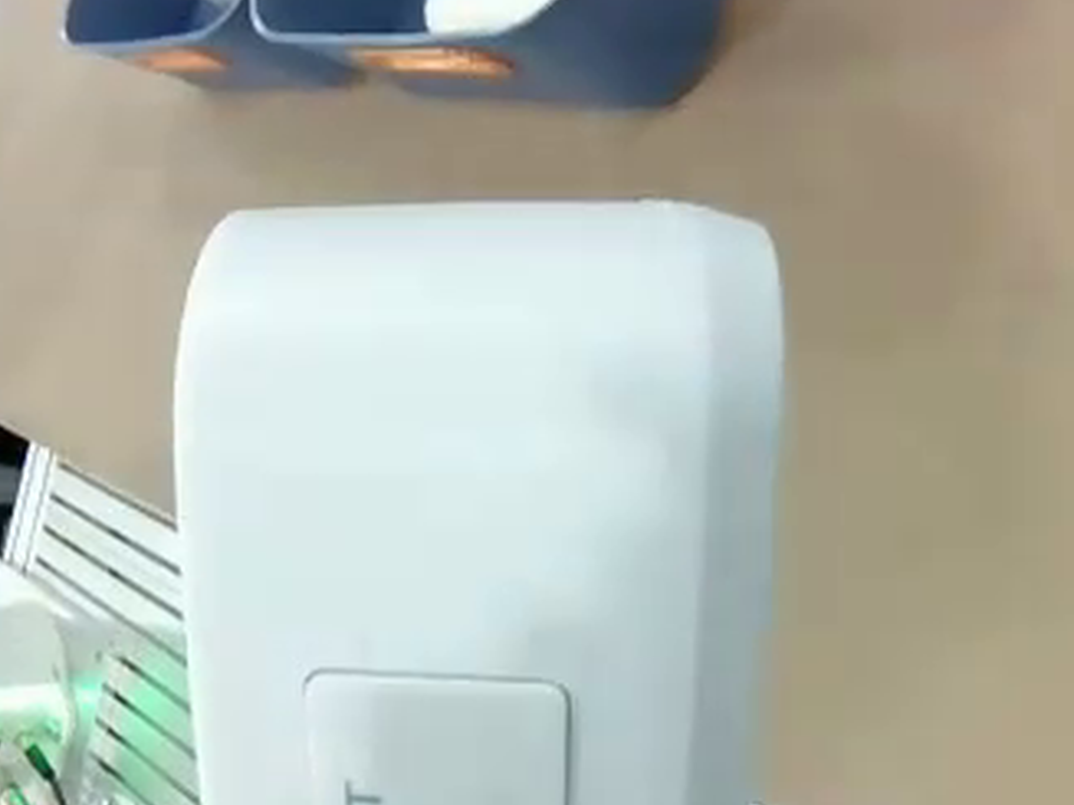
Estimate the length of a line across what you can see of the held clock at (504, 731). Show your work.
Real size ≈ 4.3 cm
Edges: (198, 731), (750, 731)
Size in the image = 750 - 198 = 552 px
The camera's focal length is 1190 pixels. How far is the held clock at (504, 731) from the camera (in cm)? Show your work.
Depth = focal length · real size / size in the image = 1190 · 4.3 / 552 = 9.3 cm
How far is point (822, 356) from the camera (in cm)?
42.2
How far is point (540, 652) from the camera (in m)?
0.09
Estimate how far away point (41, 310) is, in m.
0.76
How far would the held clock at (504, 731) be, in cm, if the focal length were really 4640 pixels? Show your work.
Depth = focal length · real size / size in the image = 4640 · 4.3 / 552 = 36.1 cm
